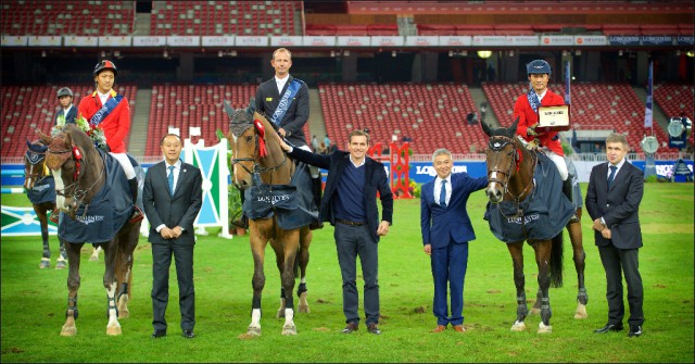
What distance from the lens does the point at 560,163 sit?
34.6 feet

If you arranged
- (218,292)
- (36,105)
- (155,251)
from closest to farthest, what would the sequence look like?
(155,251)
(218,292)
(36,105)

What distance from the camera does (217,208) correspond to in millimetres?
19438

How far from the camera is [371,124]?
4488 centimetres

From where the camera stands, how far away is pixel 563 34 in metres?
47.6

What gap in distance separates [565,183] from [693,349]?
253cm

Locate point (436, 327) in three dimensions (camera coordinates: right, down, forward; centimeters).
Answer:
(96, 158, 1002)

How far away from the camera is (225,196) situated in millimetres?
19047

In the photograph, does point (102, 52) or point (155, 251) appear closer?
point (155, 251)

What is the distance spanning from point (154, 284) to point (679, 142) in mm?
34531

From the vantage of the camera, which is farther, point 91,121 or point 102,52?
point 102,52

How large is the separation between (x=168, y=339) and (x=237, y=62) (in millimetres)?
40107

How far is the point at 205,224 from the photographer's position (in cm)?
1922

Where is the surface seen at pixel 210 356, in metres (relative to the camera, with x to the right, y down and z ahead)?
(-1.28, 1.63, 8.59)

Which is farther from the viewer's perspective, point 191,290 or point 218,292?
point 218,292

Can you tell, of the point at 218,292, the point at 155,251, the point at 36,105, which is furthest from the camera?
the point at 36,105

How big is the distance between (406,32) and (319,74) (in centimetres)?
508

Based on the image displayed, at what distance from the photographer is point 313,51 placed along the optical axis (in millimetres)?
47531

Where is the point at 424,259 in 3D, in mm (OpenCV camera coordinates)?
(1357, 1366, 16375)

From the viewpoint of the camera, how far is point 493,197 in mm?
9031

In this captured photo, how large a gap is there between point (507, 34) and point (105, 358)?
138ft

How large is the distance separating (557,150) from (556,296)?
270cm

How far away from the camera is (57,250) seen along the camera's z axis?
1777 centimetres
